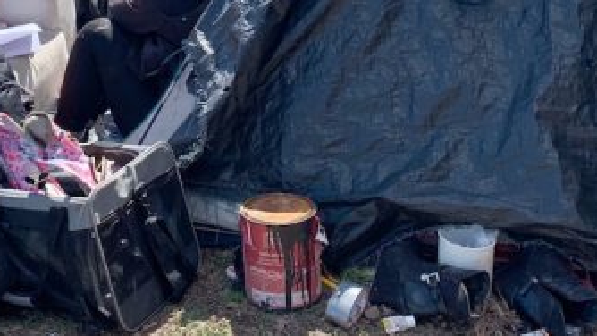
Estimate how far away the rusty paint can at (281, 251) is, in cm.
377.1
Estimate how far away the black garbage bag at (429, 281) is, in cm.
368.8
